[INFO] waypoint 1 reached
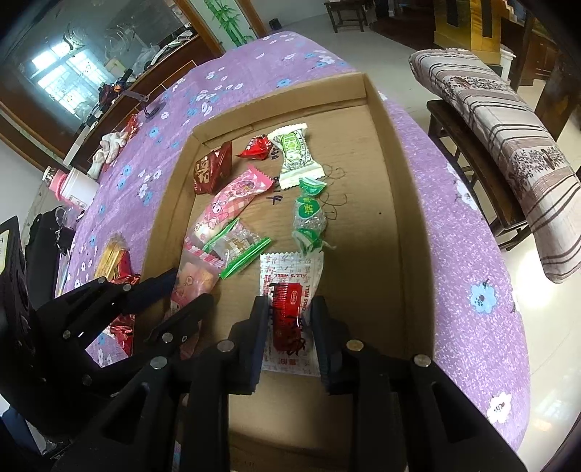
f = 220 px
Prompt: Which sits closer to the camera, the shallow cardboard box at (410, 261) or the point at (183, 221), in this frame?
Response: In the comparison between the shallow cardboard box at (410, 261) and the point at (183, 221), the closer to the camera is the shallow cardboard box at (410, 261).

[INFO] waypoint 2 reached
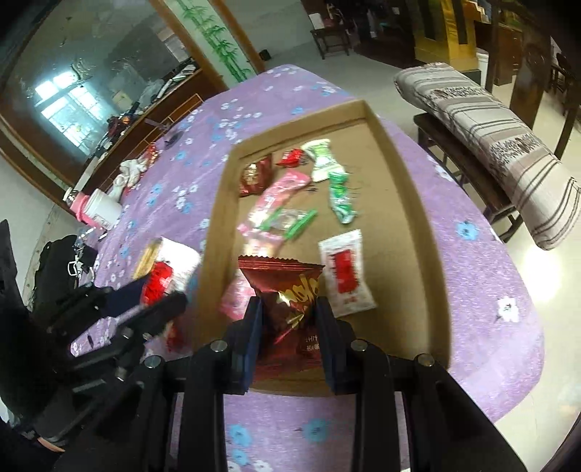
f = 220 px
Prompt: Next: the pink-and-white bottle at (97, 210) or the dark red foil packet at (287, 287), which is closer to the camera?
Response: Between the dark red foil packet at (287, 287) and the pink-and-white bottle at (97, 210), the nearer to the camera turns out to be the dark red foil packet.

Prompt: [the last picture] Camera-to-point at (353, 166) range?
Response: The distance between the camera and the point at (353, 166) comes out to 23.2 centimetres.

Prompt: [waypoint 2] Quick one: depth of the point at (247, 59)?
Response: The point at (247, 59) has a depth from the camera of 97.0 centimetres.

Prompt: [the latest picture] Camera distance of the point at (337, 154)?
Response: The point at (337, 154) sits 25.0 centimetres from the camera.

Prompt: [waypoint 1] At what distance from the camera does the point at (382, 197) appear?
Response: The distance from the camera to the point at (382, 197) is 14.2 centimetres.

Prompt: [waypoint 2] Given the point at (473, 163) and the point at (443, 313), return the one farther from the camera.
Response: Comparing the point at (473, 163) with the point at (443, 313), the object at greater depth is the point at (473, 163).

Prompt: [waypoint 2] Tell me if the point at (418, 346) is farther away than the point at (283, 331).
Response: Yes.

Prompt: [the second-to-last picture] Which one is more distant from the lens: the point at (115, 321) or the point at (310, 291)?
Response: Comparing the point at (310, 291) and the point at (115, 321), the more distant object is the point at (115, 321).

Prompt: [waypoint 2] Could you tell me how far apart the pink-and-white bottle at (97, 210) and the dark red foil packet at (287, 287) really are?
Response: Straight-line distance, the pink-and-white bottle at (97, 210) to the dark red foil packet at (287, 287): 62.1 centimetres.

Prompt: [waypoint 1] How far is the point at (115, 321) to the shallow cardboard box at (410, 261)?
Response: Taking depth into account, the point at (115, 321) and the shallow cardboard box at (410, 261) are 27.8 centimetres apart.

